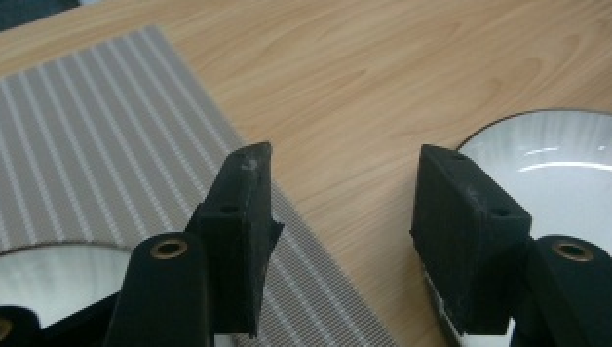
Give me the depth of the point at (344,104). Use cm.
about 28.4 centimeters

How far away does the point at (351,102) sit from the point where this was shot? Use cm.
about 28.5 centimeters

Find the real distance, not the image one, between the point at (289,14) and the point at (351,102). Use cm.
about 10.7 centimeters

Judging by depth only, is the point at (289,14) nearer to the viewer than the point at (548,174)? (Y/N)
N

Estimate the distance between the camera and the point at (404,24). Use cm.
about 33.4 centimeters

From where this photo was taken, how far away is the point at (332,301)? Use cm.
about 20.8 centimeters

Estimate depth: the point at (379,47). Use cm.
about 31.8 centimeters

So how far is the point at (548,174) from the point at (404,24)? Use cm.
about 16.7 centimeters

